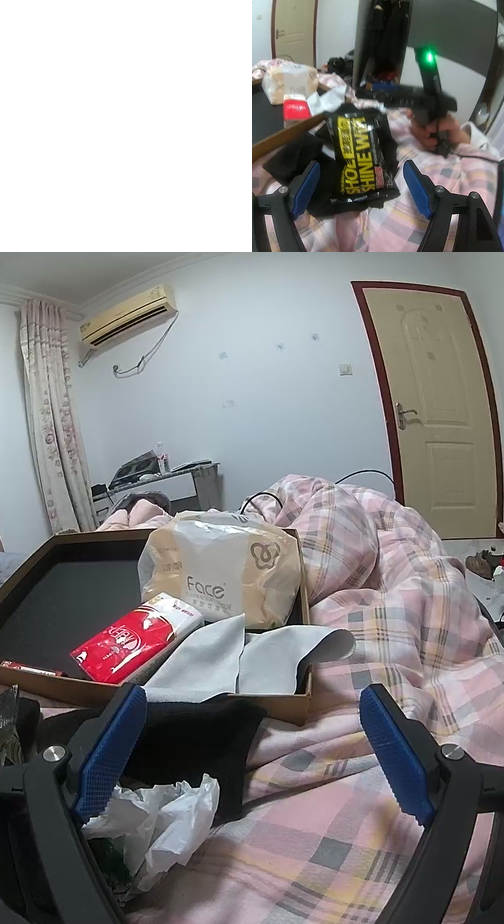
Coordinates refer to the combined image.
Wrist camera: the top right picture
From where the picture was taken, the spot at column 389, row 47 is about 42.3 inches away.
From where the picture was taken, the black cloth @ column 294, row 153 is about 5.4 inches away.
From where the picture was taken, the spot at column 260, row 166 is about 5.1 inches away.
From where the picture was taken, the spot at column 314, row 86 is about 11.8 inches away.
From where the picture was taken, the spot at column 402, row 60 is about 42.4 inches away.
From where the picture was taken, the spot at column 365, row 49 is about 48.8 inches away.
